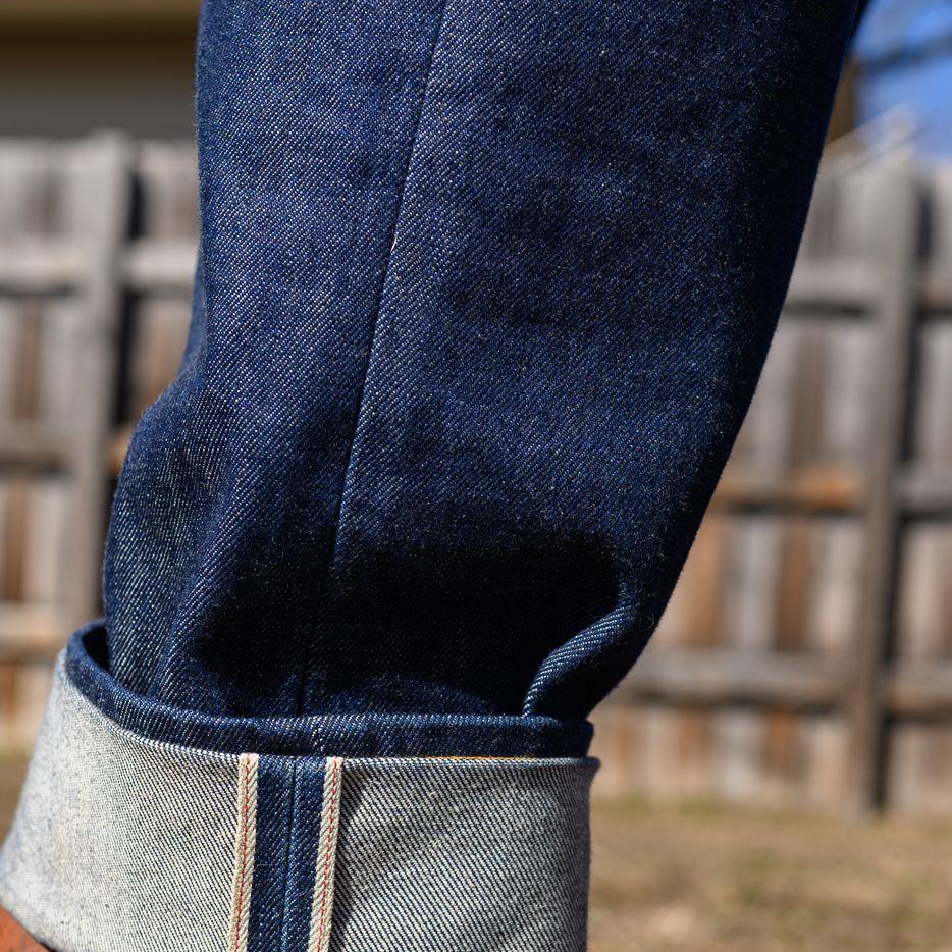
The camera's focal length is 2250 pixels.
> Depth estimate for the light gray denim interior, please. I need it in mm. Digits only.
598
